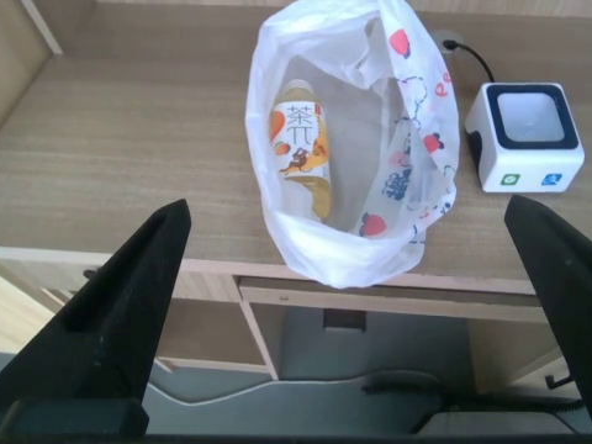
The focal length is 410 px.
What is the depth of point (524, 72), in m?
0.585
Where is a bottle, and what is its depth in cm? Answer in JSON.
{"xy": [299, 130], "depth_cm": 42.8}
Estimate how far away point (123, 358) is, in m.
0.088
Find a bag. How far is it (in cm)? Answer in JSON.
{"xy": [355, 47], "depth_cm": 50.4}
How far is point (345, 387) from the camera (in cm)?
103.1
